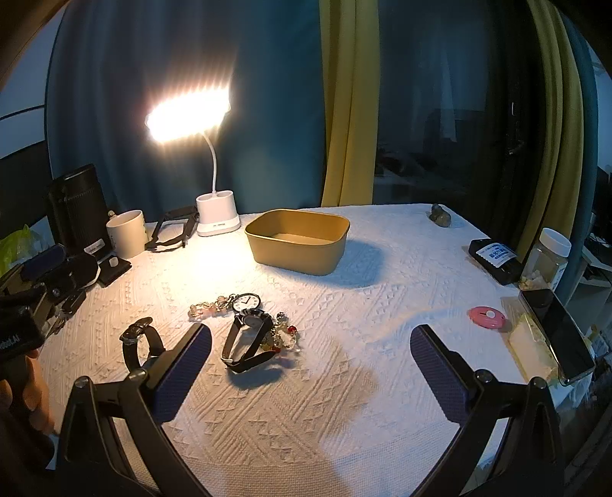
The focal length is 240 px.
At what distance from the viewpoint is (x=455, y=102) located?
31.66 inches

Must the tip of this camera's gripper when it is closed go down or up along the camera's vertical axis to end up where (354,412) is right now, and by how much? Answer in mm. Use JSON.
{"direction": "down", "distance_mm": 106}

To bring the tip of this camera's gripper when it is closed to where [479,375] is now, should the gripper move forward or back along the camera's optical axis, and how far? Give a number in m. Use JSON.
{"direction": "back", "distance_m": 0.070}

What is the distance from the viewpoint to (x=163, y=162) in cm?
49.5

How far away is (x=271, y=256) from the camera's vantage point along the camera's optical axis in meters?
0.368

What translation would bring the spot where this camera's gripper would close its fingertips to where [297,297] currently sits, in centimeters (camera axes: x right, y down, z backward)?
(-1.8, 2.0, -19.0)

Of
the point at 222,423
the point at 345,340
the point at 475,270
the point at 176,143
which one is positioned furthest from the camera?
the point at 176,143

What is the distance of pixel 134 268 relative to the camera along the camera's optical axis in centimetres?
37.9

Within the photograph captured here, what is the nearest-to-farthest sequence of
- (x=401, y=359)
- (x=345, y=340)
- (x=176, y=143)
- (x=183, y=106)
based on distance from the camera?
(x=401, y=359) → (x=345, y=340) → (x=183, y=106) → (x=176, y=143)

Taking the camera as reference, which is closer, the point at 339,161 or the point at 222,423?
the point at 222,423

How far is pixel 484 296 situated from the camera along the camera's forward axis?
0.936 feet

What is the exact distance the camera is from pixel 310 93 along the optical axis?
463 millimetres

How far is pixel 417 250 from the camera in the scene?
40.9cm

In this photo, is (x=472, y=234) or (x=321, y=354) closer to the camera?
(x=321, y=354)

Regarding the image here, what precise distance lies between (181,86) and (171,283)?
472mm

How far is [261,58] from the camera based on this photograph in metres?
0.390

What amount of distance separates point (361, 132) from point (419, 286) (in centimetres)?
36.8

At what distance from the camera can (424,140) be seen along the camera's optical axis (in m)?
0.782

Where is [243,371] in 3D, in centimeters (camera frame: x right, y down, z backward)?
(-6.8, 11.9, -21.4)

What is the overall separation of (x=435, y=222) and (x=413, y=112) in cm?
51.0

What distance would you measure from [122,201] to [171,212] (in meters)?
0.216

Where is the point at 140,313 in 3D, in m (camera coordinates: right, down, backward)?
(-0.254, 0.086, -0.277)

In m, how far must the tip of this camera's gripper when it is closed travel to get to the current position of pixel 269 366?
0.131

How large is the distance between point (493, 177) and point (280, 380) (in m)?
1.150

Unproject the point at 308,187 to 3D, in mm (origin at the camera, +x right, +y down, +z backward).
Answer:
(-2, -178, -592)

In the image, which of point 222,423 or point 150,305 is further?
point 150,305

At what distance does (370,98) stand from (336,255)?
37.4cm
